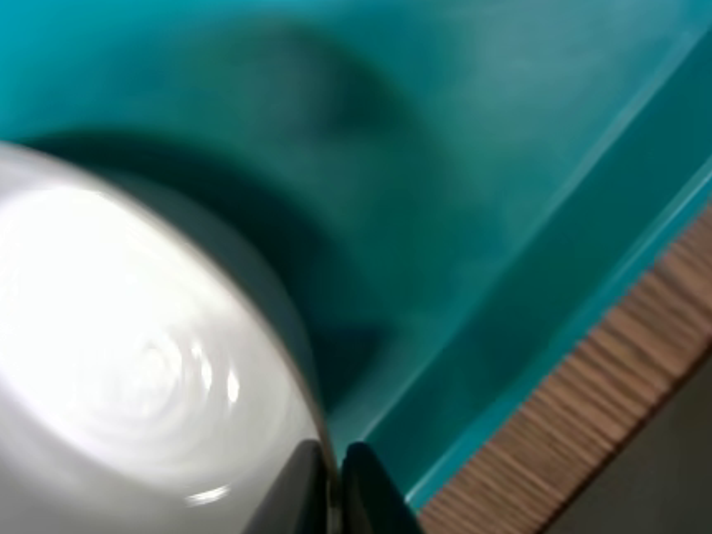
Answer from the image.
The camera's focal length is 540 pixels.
**Question:** the camera and the spot at [626, 407] less than 3.2 inches apart? (Y/N)
**Answer:** N

**Question:** Give me the range from the camera to the bowl near [56, 343]. Report lengths in inches.
**Answer:** 4.9 inches

**Question:** Quick one: depth of the spot at [512, 14] (inches)?
**Answer:** 4.1 inches

**Question:** If you measured straight from the bowl near [56, 343] to the spot at [626, 407] with a ruler, what would you get (inches)?
**Answer:** 5.4 inches

**Question:** Which one is closer up, the spot at [237, 481] or the spot at [517, 100]?
**Answer:** The spot at [517, 100]

